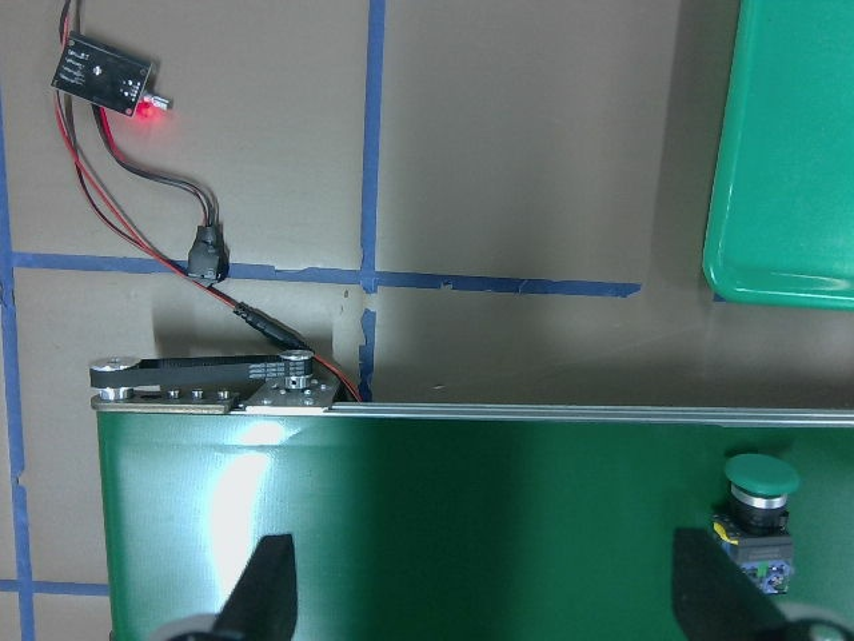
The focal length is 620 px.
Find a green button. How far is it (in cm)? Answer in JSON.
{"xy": [761, 474], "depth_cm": 35.9}
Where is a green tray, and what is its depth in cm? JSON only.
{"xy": [781, 217], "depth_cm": 41.7}
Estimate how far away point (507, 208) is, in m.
0.412
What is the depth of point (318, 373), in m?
0.424
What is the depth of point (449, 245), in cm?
41.5
